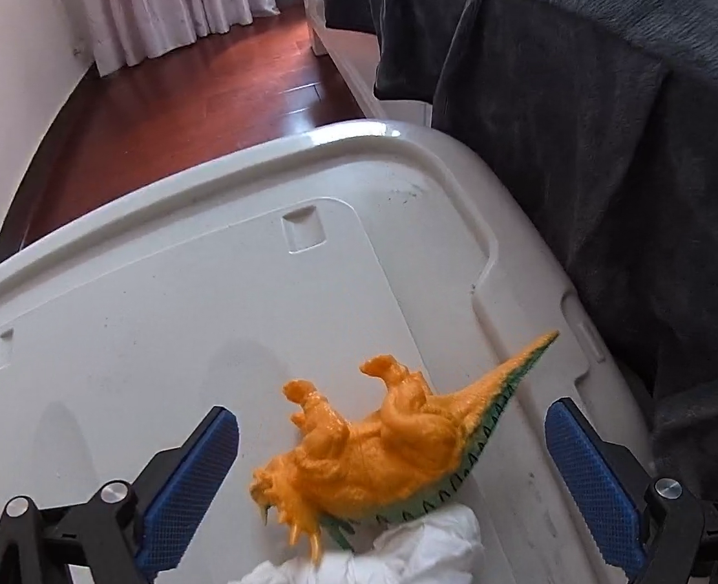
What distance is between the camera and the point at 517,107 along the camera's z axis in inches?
6.70

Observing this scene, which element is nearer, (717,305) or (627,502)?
(627,502)

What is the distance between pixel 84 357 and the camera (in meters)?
0.174

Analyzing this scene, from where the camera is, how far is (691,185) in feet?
0.296

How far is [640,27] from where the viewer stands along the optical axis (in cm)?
8.5

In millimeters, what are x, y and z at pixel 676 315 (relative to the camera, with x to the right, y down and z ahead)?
(116, 8, 112)

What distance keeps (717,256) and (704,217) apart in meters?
0.013

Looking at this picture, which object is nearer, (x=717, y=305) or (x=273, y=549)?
(x=717, y=305)

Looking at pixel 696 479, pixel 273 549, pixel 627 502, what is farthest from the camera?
pixel 273 549

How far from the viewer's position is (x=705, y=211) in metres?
0.087

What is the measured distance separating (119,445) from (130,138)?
3.754ft

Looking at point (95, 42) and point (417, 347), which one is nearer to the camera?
point (417, 347)

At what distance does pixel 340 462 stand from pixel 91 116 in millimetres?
1615

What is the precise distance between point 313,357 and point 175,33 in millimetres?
1709

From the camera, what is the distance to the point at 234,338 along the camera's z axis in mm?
171

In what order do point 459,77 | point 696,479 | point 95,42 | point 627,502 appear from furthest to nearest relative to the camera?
point 95,42 > point 459,77 > point 696,479 > point 627,502

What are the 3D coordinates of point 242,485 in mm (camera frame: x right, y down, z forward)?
(-47, 74, 138)

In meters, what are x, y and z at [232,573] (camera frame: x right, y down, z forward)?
(-0.051, 0.106, 0.119)

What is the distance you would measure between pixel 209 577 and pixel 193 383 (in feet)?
0.276

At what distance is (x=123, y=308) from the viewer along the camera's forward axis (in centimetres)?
18.7

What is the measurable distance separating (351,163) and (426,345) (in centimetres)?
11.8

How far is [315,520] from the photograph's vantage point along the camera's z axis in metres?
0.104

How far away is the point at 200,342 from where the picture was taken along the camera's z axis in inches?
6.79
